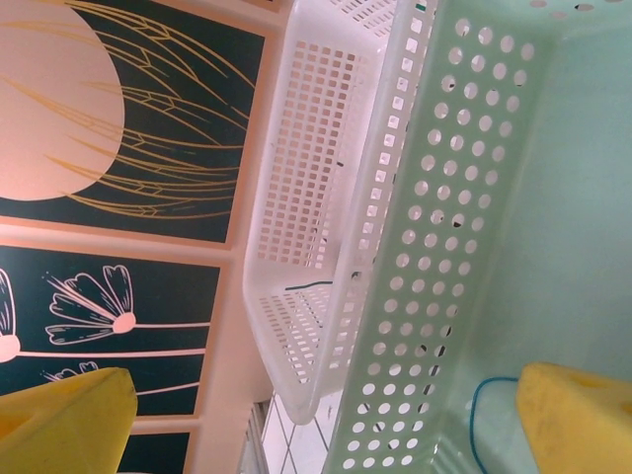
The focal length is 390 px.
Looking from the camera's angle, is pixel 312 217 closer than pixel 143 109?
Yes

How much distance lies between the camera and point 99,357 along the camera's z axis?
0.628 m

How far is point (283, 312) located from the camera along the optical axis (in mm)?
405

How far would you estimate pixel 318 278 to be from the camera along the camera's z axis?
47.1 cm

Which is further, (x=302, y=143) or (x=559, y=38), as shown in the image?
(x=302, y=143)

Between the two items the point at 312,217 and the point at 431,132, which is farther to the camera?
the point at 312,217

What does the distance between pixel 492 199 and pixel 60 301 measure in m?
0.605

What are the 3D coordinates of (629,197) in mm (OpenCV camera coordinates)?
(149, -21, 183)

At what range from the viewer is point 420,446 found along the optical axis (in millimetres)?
282

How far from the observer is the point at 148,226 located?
1.885 ft

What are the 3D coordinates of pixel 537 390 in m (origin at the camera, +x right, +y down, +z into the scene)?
(0.048, 0.033, 0.084)

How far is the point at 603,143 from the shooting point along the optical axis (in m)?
0.196

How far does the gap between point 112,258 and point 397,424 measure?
0.482m

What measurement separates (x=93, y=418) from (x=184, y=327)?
0.609 meters

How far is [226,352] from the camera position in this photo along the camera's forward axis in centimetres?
69.3

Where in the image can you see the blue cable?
(472, 416)

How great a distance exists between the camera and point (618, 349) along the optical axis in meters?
0.180

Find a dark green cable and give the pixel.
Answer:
[304,286]

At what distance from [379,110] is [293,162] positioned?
0.250 metres
